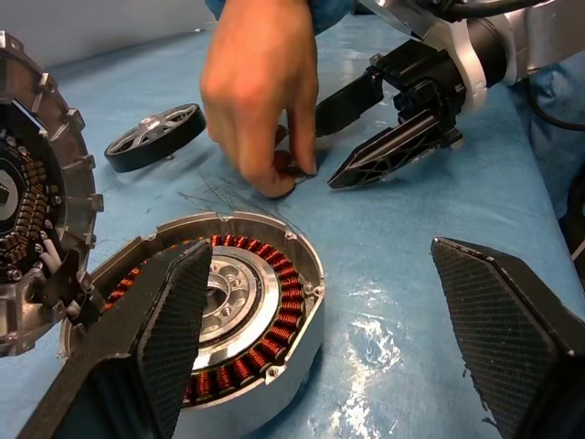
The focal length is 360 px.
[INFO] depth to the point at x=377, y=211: 21.3 cm.
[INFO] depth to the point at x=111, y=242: 19.8 cm.
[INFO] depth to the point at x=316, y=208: 21.8 cm.
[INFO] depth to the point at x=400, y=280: 16.9 cm.
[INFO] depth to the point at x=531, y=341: 6.4 cm.
